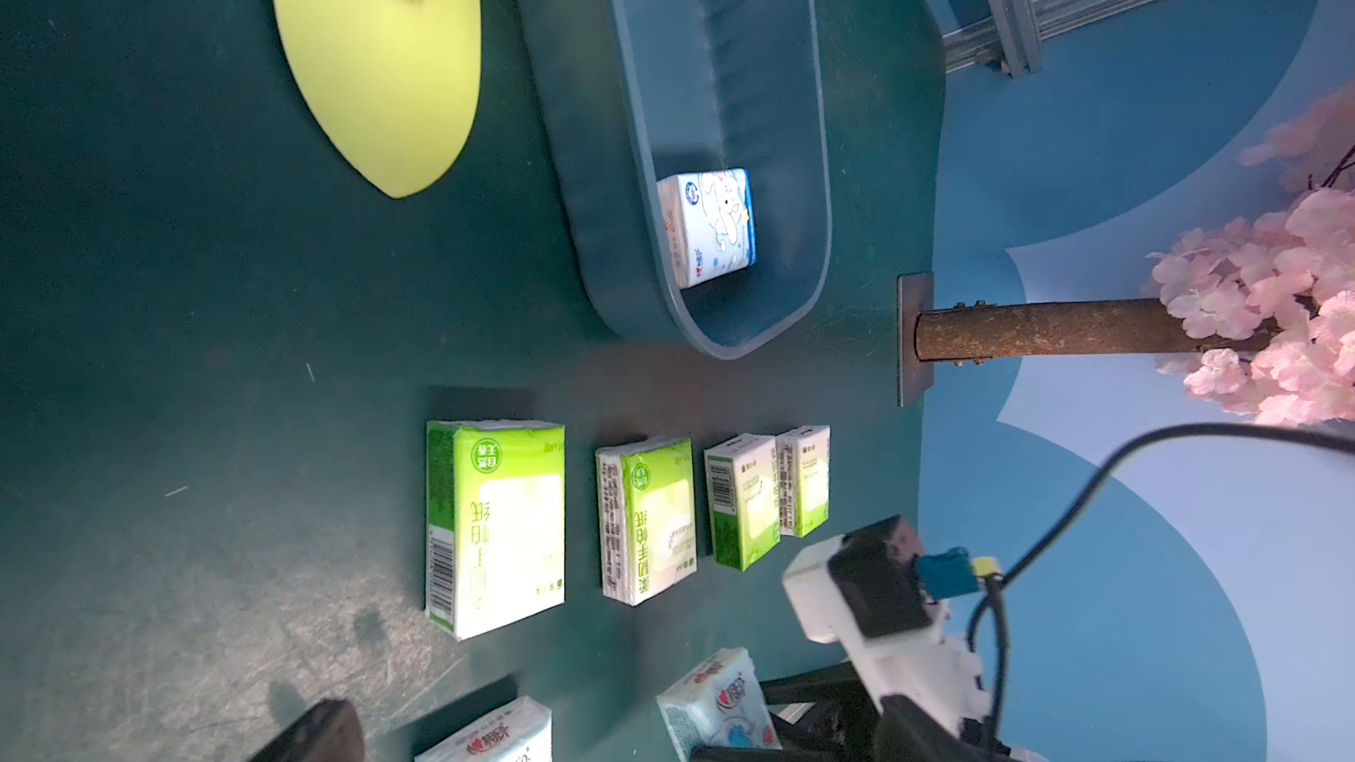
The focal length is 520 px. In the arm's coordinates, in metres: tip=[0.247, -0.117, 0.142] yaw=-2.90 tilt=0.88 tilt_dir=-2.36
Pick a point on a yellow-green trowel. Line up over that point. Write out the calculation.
Yellow-green trowel: at (383, 44)
Spot straight below the gripper: (354, 539)
Offset right in the image ~ 0.011 m
Offset up in the image ~ 0.162 m
Image right, in the arm's axes = (cos(yaw), sin(yaw)) = (cos(-2.90), sin(-2.90)) = (-0.971, -0.239)
Image up, in the arm's axes = (-sin(yaw), cos(yaw)) = (0.239, -0.971)
Move = offset right * image right + offset up * image up = 0.011 * (-0.971, -0.239) + 0.162 * (0.239, -0.971) = (0.028, -0.160) m
Goal = tip + move = (0.247, -0.117) + (0.028, -0.160) = (0.275, -0.277) m
Length of the move = sqrt(0.028**2 + (-0.160)**2) = 0.162 m
Already lined up (within 0.02 m)? 0.162 >= 0.02, so no
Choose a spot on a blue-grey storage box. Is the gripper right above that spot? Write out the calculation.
Blue-grey storage box: at (811, 107)
Spot straight below the gripper: (354, 539)
Offset right in the image ~ 0.215 m
Offset up in the image ~ 0.189 m
Image right, in the arm's axes = (cos(yaw), sin(yaw)) = (cos(-2.90), sin(-2.90)) = (-0.971, -0.239)
Image up, in the arm's axes = (-sin(yaw), cos(yaw)) = (0.239, -0.971)
Move = offset right * image right + offset up * image up = 0.215 * (-0.971, -0.239) + 0.189 * (0.239, -0.971) = (-0.164, -0.235) m
Goal = tip + move = (0.247, -0.117) + (-0.164, -0.235) = (0.083, -0.352) m
Length of the move = sqrt((-0.164)**2 + (-0.235)**2) = 0.287 m
Lined up (within 0.02 m)? 0.287 >= 0.02, so no
